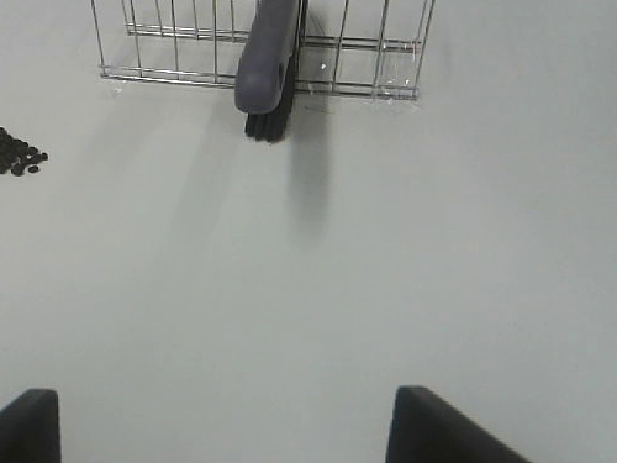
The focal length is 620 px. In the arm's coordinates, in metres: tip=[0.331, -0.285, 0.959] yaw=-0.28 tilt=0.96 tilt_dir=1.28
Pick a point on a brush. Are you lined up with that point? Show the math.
Brush: at (269, 58)
Going straight down, the gripper lands: below the picture
Error right in the picture ≈ 0.034 m
Error up in the picture ≈ 0.266 m
Picture right, in the arm's axes = (cos(yaw), sin(yaw)) = (cos(-0.28), sin(-0.28)) = (0.961, -0.276)
Picture up, in the arm's axes = (-sin(yaw), cos(yaw)) = (0.276, 0.961)
Move = error right × picture right + error up × picture up = 0.034 × (0.961, -0.276) + 0.266 × (0.276, 0.961) = (0.106, 0.246) m
New position = tip + move = (0.331, -0.285) + (0.106, 0.246) = (0.437, -0.039) m
Length of the move = √(0.106² + 0.246²) = 0.268 m
Lined up (within 0.02 m)? 0.268 ≥ 0.02, so no
